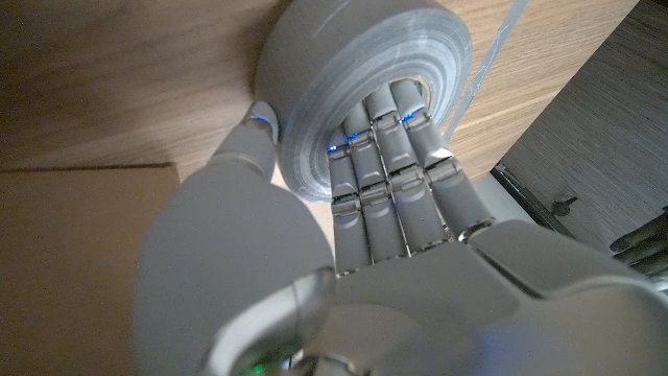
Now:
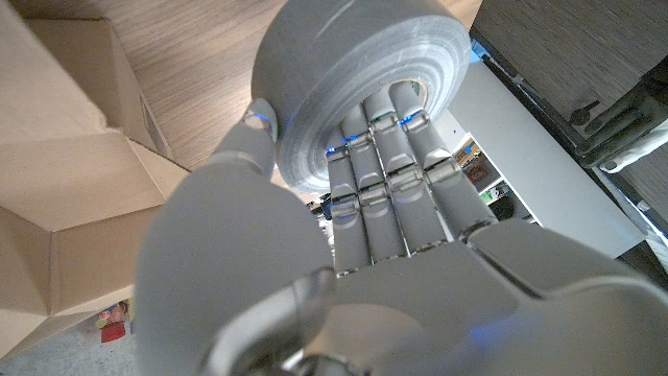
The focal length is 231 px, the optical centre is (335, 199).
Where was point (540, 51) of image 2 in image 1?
[519, 148]
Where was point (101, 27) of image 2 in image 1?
[166, 177]
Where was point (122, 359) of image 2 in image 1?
out of view
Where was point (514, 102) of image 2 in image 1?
[498, 187]
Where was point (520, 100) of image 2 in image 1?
[503, 186]
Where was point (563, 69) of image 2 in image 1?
[541, 165]
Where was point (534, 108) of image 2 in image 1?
[517, 194]
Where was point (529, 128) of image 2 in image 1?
[514, 213]
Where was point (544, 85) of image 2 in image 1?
[525, 176]
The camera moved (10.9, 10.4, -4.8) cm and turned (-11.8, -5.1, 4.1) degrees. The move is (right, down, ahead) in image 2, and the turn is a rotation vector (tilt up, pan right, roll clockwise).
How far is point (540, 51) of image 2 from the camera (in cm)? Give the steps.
Match in image 1: (519, 148)
Lens distortion: small, but non-square pixels can throw off triangulation
Depth by eye ≈ 137.8 cm
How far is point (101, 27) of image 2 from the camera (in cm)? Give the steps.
Match in image 1: (166, 177)
Lens distortion: small, but non-square pixels can throw off triangulation
Depth by eye ≈ 21.0 cm
